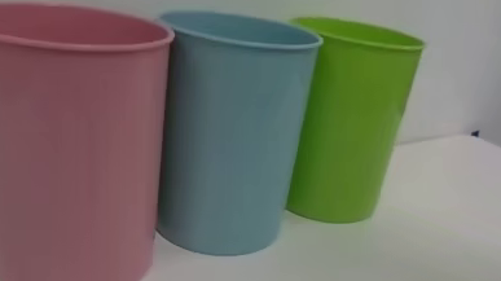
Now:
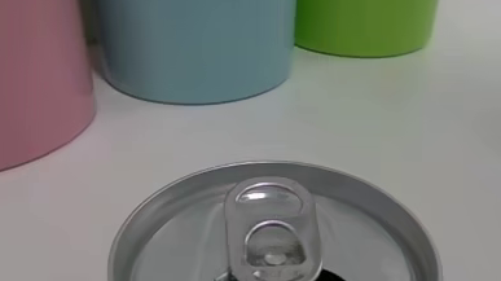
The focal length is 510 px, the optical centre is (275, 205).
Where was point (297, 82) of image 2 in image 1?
[285, 240]
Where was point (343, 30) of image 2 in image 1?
[318, 204]
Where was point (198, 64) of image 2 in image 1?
[226, 231]
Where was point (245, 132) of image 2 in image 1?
[253, 280]
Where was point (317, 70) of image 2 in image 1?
[299, 230]
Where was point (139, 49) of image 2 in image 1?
[188, 218]
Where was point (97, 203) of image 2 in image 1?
out of view
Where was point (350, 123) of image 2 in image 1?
[319, 278]
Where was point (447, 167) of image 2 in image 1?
out of view
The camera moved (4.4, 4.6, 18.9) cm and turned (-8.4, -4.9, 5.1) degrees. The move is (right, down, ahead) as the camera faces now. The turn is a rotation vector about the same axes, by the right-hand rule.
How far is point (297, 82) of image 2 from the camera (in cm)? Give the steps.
Match in image 1: (285, 240)
Lens distortion: small
With the camera's turn undone = (285, 240) rotated by (8.4, 4.9, -5.1) degrees = (329, 162)
Disparity in y = 162 - 82 = 80 px
Pixels from centre = 162 - 205 = -43 px
Depth = (focal length * move down - pixels from centre * move ahead) / disparity = (510 * 4.6 - (-43) * 18.9) / 80 = (2346 - (-812.7)) / 80 = 3158.7 / 80 = 39.5 cm
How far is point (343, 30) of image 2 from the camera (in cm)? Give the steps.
Match in image 1: (318, 204)
Lens distortion: small
With the camera's turn undone = (318, 204) rotated by (8.4, 4.9, -5.1) degrees = (359, 122)
Disparity in y = 122 - 30 = 92 px
Pixels from centre = 122 - 205 = -83 px
Depth = (focal length * move down - pixels from centre * move ahead) / disparity = (510 * 4.6 - (-83) * 18.9) / 92 = (2346 - (-1568.7)) / 92 = 3914.7 / 92 = 42.6 cm
